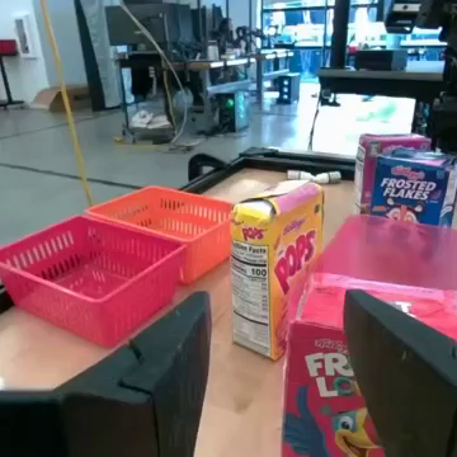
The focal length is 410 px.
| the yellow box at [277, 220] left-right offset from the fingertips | right: 0.6 inches |
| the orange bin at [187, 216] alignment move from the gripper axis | left: 2.9 inches, down: 3.9 inches |
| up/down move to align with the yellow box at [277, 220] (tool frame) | down: 1.2 inches |
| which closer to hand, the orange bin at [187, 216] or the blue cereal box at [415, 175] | the blue cereal box |
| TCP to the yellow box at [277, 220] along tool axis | 6.5 inches |
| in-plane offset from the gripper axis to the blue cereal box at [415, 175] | right: 6.3 inches, down: 1.1 inches |
